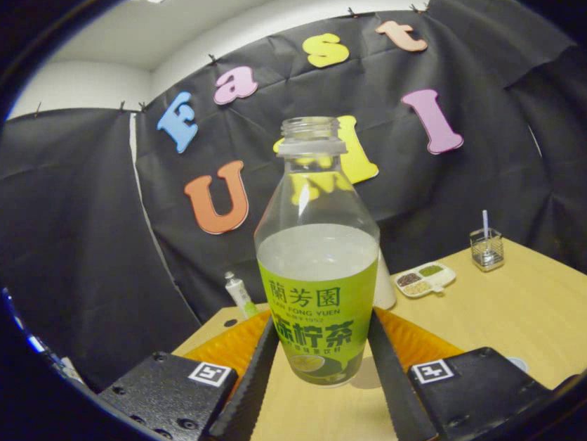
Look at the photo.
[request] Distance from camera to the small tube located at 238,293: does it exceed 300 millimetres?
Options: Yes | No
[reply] Yes
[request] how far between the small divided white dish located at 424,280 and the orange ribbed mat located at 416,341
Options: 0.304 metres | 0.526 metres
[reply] 0.526 metres
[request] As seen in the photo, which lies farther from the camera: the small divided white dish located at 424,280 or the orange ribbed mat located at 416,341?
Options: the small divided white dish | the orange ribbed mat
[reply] the small divided white dish
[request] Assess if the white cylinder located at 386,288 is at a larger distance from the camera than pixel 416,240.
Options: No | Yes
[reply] No
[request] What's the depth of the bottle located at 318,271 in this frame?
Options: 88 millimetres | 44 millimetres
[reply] 88 millimetres
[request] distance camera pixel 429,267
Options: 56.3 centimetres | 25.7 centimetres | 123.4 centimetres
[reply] 56.3 centimetres
